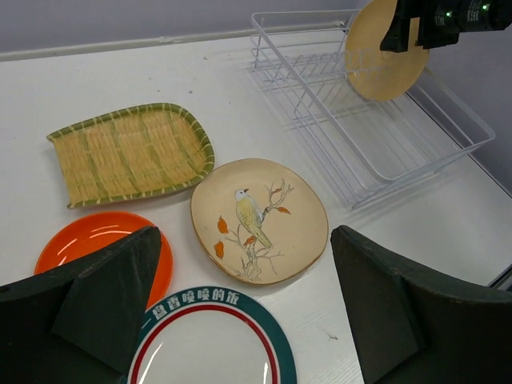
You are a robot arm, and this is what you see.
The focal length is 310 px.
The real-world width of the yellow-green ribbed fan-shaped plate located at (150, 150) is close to 205 millimetres.
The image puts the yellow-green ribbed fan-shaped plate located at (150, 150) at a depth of 483 millimetres.
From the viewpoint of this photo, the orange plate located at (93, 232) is 392 millimetres away.
